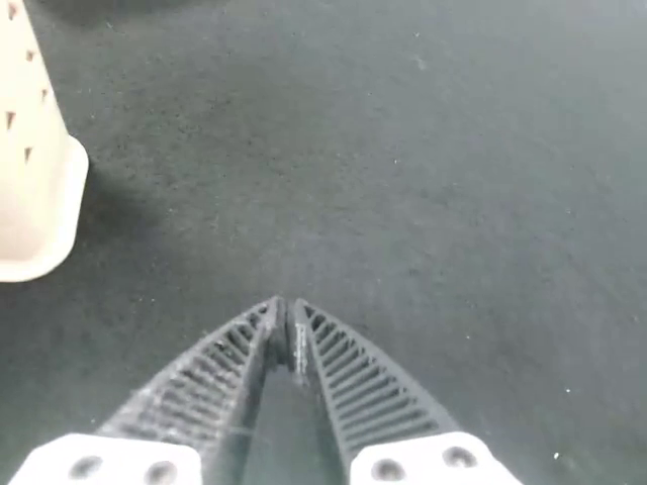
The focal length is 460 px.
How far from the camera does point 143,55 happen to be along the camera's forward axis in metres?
0.242

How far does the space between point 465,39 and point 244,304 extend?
229 millimetres

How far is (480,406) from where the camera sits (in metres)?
0.188

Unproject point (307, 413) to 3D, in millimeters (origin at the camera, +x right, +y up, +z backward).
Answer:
(-4, -65, -169)

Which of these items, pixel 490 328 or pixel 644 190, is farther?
pixel 644 190

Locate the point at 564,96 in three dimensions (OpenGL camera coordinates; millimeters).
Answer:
(155, 89, -290)

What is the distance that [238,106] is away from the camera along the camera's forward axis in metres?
0.237

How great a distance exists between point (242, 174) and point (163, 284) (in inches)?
2.53

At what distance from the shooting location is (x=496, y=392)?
7.57 inches

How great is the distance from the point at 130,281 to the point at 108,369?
3.4 centimetres

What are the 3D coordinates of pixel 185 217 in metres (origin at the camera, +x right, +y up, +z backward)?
(-0.058, 0.009, -0.201)

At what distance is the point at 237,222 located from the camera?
20.4 cm

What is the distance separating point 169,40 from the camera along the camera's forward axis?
9.85 inches

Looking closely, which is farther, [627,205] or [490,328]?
[627,205]

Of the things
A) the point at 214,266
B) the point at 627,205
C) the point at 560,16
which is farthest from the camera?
the point at 560,16

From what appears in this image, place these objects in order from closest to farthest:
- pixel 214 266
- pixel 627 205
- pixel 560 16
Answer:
pixel 214 266 < pixel 627 205 < pixel 560 16

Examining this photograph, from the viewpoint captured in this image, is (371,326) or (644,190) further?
(644,190)

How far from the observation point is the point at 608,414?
19.8cm

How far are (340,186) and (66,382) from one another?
14.0 cm

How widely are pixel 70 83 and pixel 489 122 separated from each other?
224mm

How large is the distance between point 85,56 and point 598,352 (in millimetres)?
287

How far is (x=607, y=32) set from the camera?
33.4 centimetres

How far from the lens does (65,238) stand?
0.611 feet
